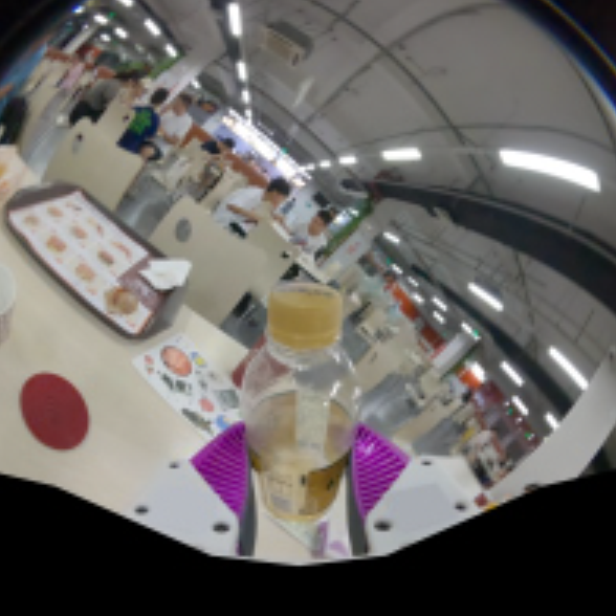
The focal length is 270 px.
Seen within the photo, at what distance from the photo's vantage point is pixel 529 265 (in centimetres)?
337.3

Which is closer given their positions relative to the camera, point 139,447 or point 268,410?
point 268,410

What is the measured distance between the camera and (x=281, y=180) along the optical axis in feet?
7.496

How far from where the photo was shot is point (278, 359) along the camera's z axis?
98 millimetres

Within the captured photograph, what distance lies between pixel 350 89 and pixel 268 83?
2.500m

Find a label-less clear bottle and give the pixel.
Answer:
[300,407]

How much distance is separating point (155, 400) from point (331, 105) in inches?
229.26

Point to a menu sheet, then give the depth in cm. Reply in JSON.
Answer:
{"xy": [89, 243], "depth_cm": 37.1}

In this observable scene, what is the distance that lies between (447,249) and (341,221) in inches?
115.52

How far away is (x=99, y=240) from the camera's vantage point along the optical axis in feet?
1.309

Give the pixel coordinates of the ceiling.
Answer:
(419, 61)

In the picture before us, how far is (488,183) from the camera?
117.78 inches

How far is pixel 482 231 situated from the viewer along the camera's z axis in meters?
3.439

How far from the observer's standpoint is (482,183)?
313.2 cm

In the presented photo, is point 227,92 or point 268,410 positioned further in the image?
point 227,92

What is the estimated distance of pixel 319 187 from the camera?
783.5 centimetres

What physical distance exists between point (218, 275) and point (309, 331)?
744 mm

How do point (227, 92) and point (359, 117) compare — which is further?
point (227, 92)

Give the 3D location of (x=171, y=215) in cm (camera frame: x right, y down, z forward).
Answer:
(-37.5, -26.0, 66.2)

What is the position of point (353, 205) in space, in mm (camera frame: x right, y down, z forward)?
(1331, -2970, 7533)
